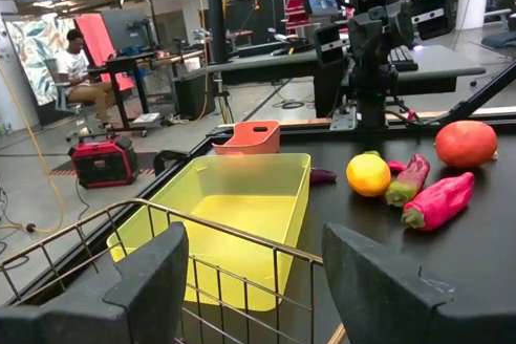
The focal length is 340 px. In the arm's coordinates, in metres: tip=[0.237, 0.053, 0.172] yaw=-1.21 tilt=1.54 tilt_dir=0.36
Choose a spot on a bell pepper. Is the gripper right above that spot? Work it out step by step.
Bell pepper: pixel (443, 199)
Going straight down, the gripper lands: below the picture
Offset right in the picture ≈ 0.226 m
Offset up in the picture ≈ 0.263 m
Picture right, in the arm's axes = (cos(yaw), sin(yaw)) = (cos(-1.21), sin(-1.21)) = (0.353, -0.936)
Picture up, in the arm's axes = (-sin(yaw), cos(yaw)) = (0.936, 0.353)
Move = offset right * picture right + offset up * picture up = 0.226 * (0.353, -0.936) + 0.263 * (0.936, 0.353) = (0.326, -0.119) m
New position = tip + move = (0.237, 0.053) + (0.326, -0.119) = (0.563, -0.066) m
Length of the move = sqrt(0.326^2 + (-0.119)^2) = 0.347 m
Lined up (within 0.02 m)? 0.347 >= 0.02, so no
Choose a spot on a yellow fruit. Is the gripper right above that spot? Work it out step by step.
Yellow fruit: pixel (367, 170)
Going straight down, the gripper lands: below the picture
Offset right in the picture ≈ 0.167 m
Offset up in the picture ≈ 0.337 m
Picture right, in the arm's axes = (cos(yaw), sin(yaw)) = (cos(-1.21), sin(-1.21)) = (0.353, -0.936)
Picture up, in the arm's axes = (-sin(yaw), cos(yaw)) = (0.936, 0.353)
Move = offset right * picture right + offset up * picture up = 0.167 * (0.353, -0.936) + 0.337 * (0.936, 0.353) = (0.374, -0.037) m
New position = tip + move = (0.237, 0.053) + (0.374, -0.037) = (0.611, 0.016) m
Length of the move = sqrt(0.374^2 + (-0.037)^2) = 0.376 m
Lined up (within 0.02 m)? 0.376 >= 0.02, so no
